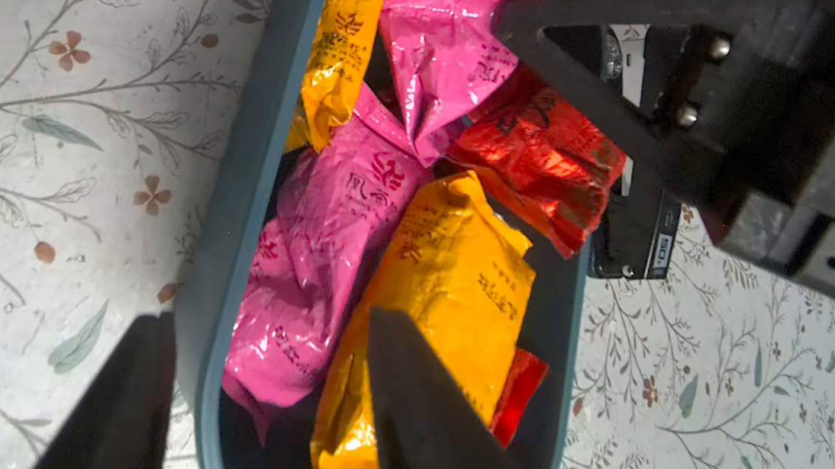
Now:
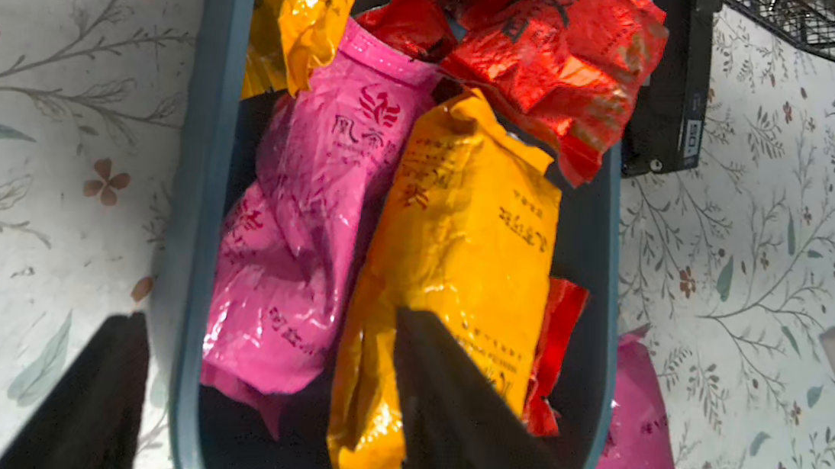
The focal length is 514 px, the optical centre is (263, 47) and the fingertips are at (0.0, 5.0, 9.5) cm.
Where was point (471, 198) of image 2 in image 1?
[456, 261]
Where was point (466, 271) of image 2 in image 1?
[445, 322]
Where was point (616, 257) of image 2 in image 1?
[577, 340]
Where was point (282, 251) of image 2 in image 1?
[290, 280]
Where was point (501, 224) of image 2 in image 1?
[479, 288]
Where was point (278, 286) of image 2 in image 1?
[285, 309]
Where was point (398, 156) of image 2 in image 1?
[399, 217]
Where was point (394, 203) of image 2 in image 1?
[391, 255]
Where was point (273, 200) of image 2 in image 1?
[289, 236]
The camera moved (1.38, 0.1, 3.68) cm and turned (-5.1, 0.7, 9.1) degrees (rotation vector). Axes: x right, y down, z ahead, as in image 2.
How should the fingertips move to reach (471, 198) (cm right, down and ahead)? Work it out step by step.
Match in image 1: (456, 261)
Lens distortion: small, but non-square pixels can throw off triangulation
Depth ≈ 15.1 cm
Right of the camera ≈ 6.1 cm
Down from the camera ≈ 4.2 cm
Offset = (right, down, depth) - fingertips = (6.1, 4.2, 15.1) - (0.0, 5.0, 9.5) = (6.1, -0.8, 5.6) cm
Is that point where the fingertips would close? no
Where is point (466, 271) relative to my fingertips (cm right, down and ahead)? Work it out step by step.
Match in image 1: (445, 322)
Lens distortion: small, but non-square pixels can throw off triangulation
Depth ≈ 14.6 cm
Right of the camera ≈ 5.8 cm
Down from the camera ≈ 6.0 cm
Offset = (right, down, depth) - fingertips = (5.8, 6.0, 14.6) - (0.0, 5.0, 9.5) = (5.8, 1.0, 5.1) cm
Is that point where the fingertips would close? no
